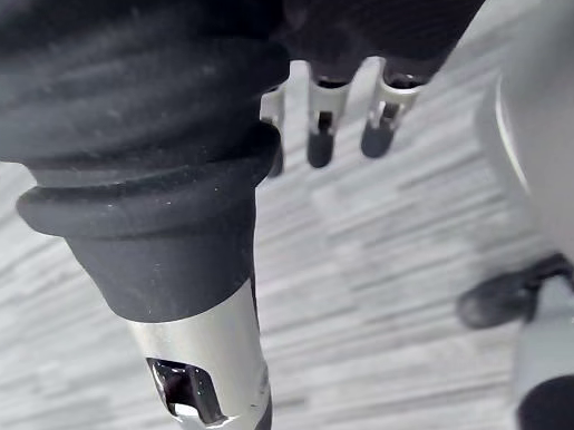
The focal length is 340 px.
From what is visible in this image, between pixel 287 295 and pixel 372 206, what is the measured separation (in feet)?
0.71

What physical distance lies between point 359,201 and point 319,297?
0.18 m

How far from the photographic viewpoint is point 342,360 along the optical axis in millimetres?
578

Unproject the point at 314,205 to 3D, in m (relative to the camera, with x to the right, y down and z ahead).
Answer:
(0.048, -0.016, 0.571)

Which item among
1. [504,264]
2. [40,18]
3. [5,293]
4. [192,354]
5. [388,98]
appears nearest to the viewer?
[40,18]

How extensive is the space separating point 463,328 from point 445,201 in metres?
0.20

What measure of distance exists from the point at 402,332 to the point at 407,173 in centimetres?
25.7

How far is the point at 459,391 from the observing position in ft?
1.71

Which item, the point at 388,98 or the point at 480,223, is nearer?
the point at 388,98

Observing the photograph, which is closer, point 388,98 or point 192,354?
point 192,354

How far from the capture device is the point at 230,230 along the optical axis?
6.1cm

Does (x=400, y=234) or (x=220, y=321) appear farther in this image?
(x=400, y=234)

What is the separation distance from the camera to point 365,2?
7.5 centimetres

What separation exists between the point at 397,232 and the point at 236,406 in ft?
1.64

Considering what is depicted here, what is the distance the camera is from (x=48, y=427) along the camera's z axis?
33.51 inches

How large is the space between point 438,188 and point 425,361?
0.28 m

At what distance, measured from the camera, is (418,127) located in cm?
51.1

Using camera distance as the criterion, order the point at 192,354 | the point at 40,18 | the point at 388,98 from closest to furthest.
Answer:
the point at 40,18 < the point at 192,354 < the point at 388,98

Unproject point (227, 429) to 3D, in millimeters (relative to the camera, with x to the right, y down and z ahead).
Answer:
(-12, 45, 71)

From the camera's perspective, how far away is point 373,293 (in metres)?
0.55

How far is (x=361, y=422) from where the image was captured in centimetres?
57.6

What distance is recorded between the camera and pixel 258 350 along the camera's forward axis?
0.08m

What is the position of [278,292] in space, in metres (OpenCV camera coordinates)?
(-0.015, 0.139, 0.604)
